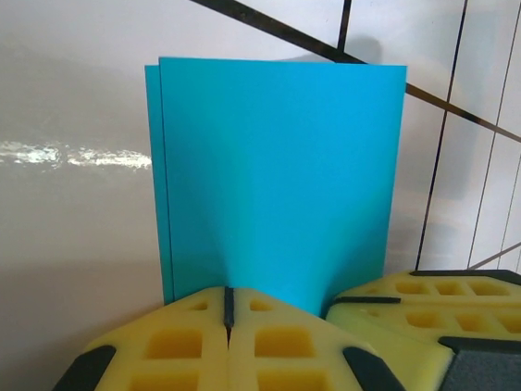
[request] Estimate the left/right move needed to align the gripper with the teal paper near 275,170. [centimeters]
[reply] right by 1.3 centimeters
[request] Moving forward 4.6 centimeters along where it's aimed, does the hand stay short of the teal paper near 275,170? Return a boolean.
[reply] false
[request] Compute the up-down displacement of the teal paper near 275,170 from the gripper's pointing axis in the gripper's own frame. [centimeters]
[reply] up by 2.9 centimeters
